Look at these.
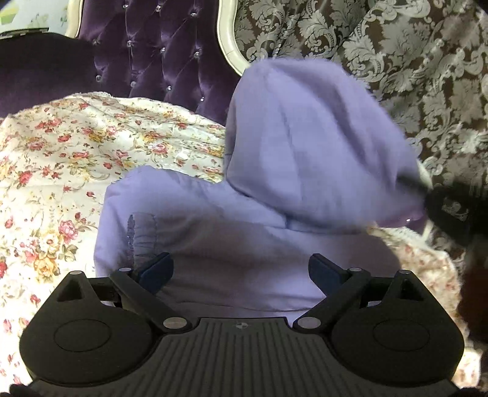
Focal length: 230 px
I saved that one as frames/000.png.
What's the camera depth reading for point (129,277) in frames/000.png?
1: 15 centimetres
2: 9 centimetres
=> 2: 9 centimetres
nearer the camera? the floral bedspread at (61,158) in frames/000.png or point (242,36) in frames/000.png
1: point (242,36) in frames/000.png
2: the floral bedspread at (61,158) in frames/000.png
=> 2: the floral bedspread at (61,158) in frames/000.png
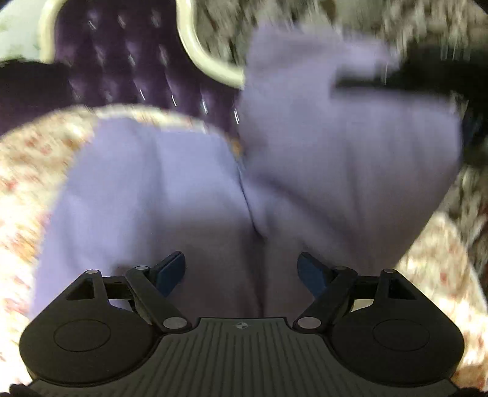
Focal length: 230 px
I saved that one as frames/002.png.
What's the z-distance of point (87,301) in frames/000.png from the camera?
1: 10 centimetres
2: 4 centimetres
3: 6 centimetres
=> 3: 6 centimetres
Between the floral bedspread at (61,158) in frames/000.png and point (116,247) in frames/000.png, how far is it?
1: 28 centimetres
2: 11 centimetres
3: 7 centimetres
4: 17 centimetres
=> 4: 17 centimetres
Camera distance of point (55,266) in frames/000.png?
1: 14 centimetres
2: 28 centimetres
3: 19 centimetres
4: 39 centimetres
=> 1: 14 centimetres
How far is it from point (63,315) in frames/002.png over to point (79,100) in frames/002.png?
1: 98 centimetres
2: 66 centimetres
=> 2: 66 centimetres
